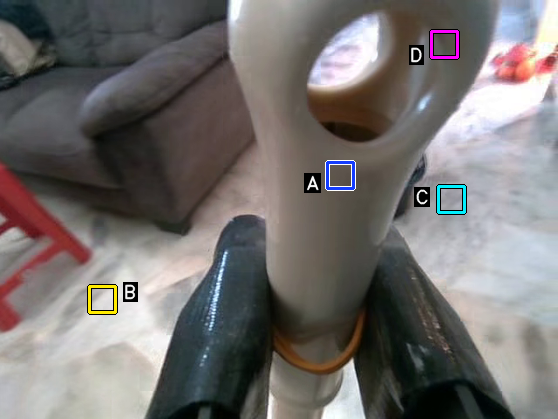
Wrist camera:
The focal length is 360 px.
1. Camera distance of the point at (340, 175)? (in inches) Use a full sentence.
The depth of the point at (340, 175) is 2.9 in.
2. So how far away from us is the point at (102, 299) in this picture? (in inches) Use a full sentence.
In this image, the depth of the point at (102, 299) is roughly 41.9 in.
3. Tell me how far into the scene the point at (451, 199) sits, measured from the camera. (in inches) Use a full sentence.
The depth of the point at (451, 199) is 44.9 in.
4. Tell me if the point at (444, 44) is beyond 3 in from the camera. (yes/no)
no
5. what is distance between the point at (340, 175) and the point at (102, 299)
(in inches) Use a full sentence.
distance from the point at (340, 175) to the point at (102, 299) is roughly 46.1 in
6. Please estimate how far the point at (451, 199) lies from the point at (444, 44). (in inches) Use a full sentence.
The straight-line distance between the point at (451, 199) and the point at (444, 44) is 47.1 in.
